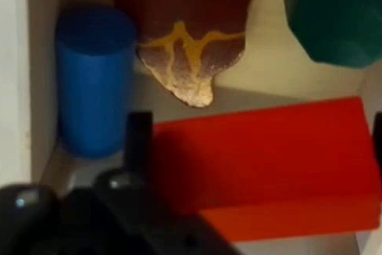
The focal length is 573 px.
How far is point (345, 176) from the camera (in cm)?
14.7
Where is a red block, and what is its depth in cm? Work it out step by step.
Position in the image: (268, 187)
Edge pixels: (257, 109), (273, 239)
Span in the image = √((273 − 257)² + (239 − 109)²) = 131 px
Actual span ≈ 3.5 cm
Depth = focal length × actual span ÷ span in the image = 573 × 3.5 ÷ 131 = 15.3 cm
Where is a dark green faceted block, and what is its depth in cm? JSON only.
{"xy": [350, 19], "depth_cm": 18.0}
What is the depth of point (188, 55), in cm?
21.5
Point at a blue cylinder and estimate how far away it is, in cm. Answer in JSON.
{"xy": [96, 88], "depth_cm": 20.4}
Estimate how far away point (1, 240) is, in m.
0.10
